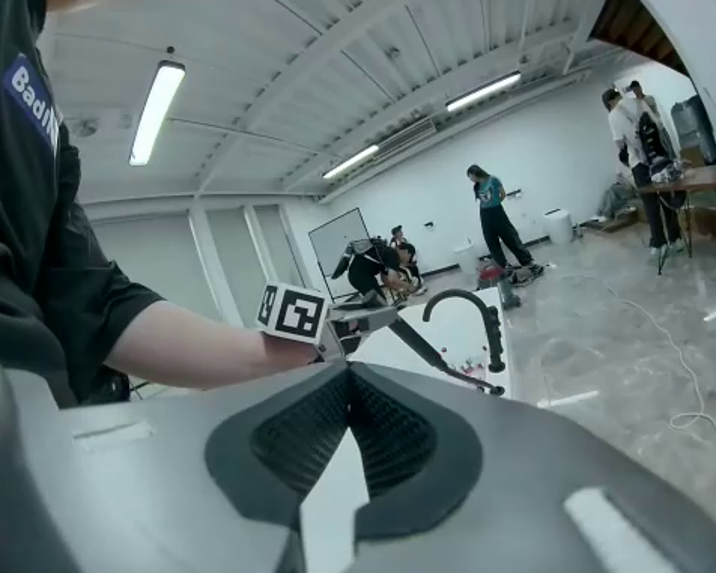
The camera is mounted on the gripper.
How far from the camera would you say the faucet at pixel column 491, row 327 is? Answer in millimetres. 652 millimetres, roughly.
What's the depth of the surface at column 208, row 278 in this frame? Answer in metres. That's 3.167 metres.
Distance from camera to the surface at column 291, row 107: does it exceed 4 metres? No
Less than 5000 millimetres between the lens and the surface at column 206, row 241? Yes
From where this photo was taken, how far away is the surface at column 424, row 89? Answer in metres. It's roughly 2.392 metres from the lens.
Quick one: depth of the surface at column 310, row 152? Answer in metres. Its depth is about 3.402 metres.
